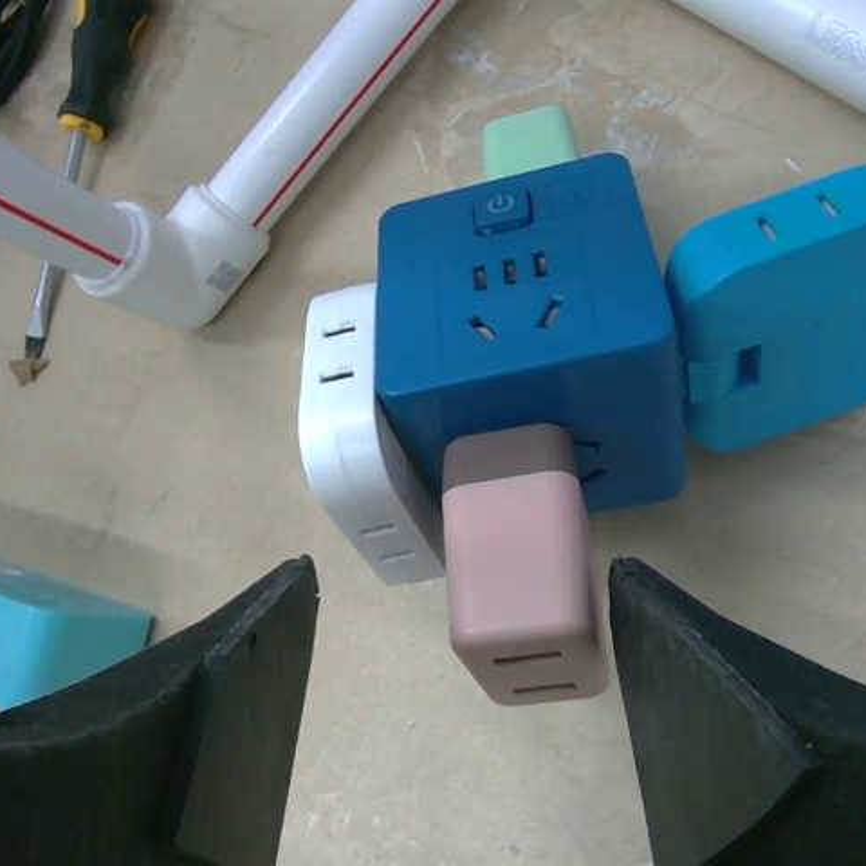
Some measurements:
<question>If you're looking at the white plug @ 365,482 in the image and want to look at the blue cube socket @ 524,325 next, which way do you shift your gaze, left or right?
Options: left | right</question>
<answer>right</answer>
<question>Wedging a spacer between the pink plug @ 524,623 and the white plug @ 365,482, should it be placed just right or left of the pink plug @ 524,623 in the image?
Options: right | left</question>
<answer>left</answer>
